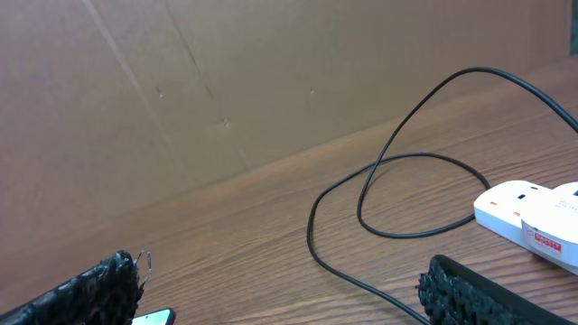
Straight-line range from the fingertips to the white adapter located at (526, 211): 0.248m.
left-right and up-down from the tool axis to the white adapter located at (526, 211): Right: 0.199m, then down: 0.067m.
